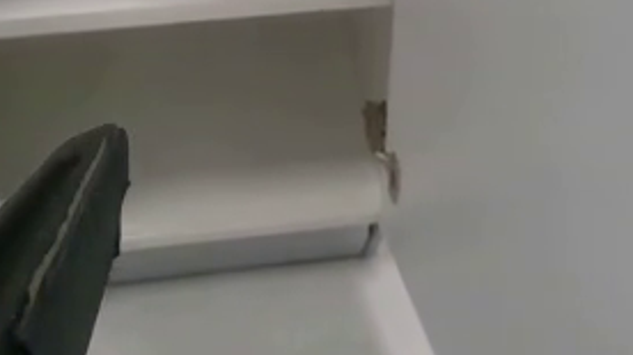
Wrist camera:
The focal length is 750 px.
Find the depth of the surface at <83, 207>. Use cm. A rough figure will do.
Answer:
11 centimetres
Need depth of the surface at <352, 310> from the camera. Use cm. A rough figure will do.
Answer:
84 centimetres
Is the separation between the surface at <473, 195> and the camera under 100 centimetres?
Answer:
yes
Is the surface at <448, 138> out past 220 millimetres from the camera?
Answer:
yes
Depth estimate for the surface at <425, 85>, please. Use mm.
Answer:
592 millimetres
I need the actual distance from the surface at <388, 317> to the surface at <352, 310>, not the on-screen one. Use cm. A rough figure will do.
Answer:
4 centimetres
